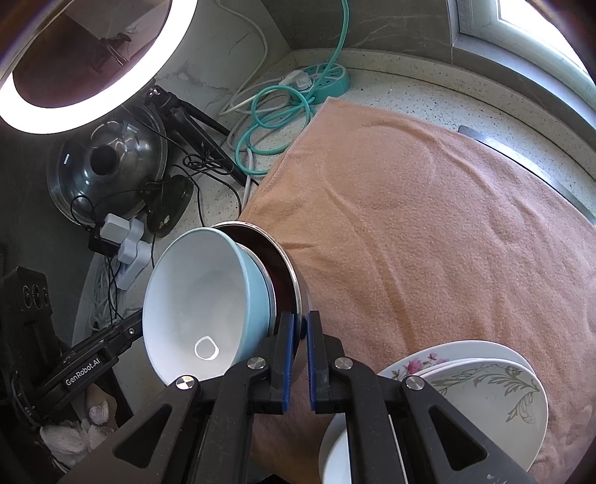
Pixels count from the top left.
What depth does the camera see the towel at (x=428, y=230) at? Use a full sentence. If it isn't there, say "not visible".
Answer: In camera coordinates, the towel at (x=428, y=230) has a depth of 7.2 inches.
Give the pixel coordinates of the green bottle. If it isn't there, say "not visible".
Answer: not visible
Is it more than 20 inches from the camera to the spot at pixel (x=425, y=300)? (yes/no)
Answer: no
